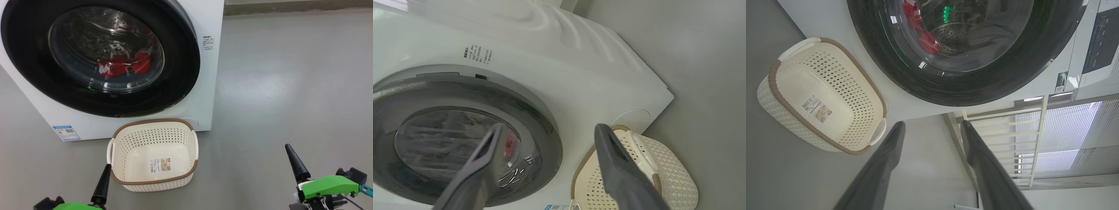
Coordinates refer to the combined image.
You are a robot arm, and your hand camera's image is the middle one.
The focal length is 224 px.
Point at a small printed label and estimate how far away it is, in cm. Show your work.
Position in the image: (475, 54)
Endpoints: (465, 50), (491, 57)
Size in pixels = sqrt((491 - 465)^2 + (57 - 50)^2) = 27 px
Physical size: about 4.6 cm
Depth = focal length * physical size / size in pixels = 224 * 4.6 / 27 = 38.2 cm
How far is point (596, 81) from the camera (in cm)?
47.4
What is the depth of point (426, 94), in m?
0.401
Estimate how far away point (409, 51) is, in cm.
38.4
